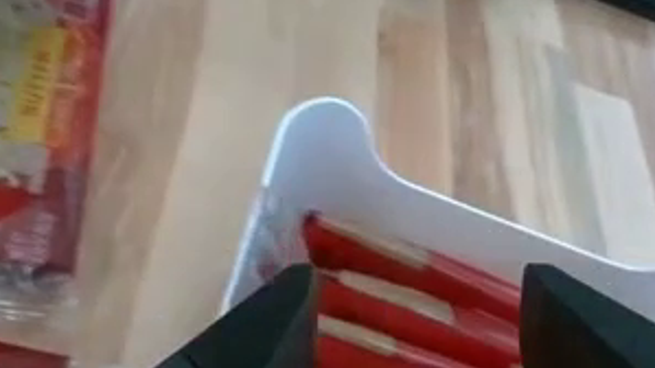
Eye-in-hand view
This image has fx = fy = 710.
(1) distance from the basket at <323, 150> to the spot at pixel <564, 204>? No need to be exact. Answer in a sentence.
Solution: They're about 18 centimeters apart.
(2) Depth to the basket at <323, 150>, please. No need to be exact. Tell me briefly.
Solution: Approximately 24 centimeters.
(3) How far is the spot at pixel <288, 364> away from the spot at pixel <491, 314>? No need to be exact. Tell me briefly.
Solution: Roughly 10 centimeters.
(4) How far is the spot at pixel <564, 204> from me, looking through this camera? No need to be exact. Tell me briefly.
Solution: Approximately 37 centimeters.
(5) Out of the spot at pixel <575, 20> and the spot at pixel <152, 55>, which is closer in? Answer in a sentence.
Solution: That's the spot at pixel <152, 55>.
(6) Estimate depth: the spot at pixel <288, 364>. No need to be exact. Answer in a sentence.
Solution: Its depth is about 8 centimeters.
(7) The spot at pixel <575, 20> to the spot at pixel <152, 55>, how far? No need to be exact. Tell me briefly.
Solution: 30 centimeters
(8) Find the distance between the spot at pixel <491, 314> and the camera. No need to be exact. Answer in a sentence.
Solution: The spot at pixel <491, 314> sits about 17 centimeters away.
